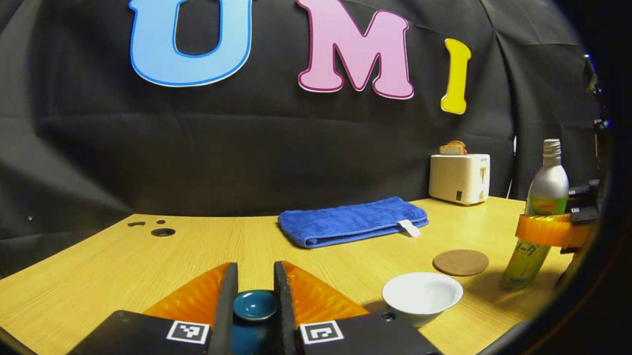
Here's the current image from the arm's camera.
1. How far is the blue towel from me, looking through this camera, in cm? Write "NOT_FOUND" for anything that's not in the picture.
51.8
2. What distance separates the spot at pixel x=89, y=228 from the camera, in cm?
40.2
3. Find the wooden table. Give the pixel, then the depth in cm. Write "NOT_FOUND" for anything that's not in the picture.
x=139, y=270, 25.1 cm
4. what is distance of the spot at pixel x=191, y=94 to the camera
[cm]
43.2
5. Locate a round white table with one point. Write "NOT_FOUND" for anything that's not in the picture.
NOT_FOUND
